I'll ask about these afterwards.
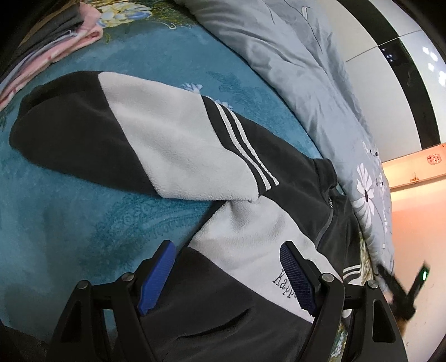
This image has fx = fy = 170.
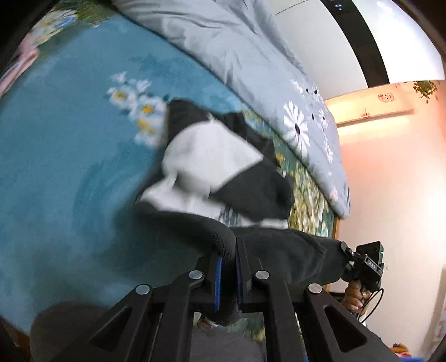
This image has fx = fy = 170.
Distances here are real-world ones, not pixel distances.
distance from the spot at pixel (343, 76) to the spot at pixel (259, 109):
152.0 cm
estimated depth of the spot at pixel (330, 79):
118.1 cm
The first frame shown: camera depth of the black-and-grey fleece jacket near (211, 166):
18.4 cm
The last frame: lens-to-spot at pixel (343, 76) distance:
108.6 cm
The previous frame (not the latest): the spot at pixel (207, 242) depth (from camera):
17.4 cm
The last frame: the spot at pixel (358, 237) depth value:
148.6 cm
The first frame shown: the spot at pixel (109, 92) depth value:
14.0 cm
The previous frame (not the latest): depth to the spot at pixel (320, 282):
6.9 cm
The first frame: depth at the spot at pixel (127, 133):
15.5 cm
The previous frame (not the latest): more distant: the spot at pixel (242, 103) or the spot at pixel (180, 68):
the spot at pixel (242, 103)
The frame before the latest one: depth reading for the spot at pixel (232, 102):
26.5 cm
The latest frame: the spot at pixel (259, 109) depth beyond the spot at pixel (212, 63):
10.8 cm
